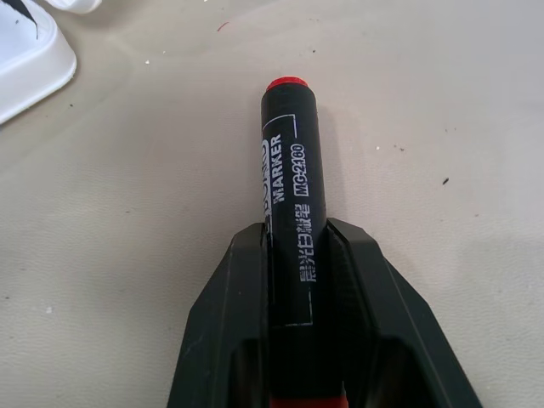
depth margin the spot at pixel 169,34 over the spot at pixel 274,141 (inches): 1.9
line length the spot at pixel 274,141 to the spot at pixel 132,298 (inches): 2.4
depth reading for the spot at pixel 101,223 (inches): 4.2
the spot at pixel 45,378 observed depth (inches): 3.5
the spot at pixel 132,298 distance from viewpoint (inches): 3.8
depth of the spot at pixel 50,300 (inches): 3.8
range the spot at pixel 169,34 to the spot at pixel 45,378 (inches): 5.3
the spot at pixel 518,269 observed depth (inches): 3.8
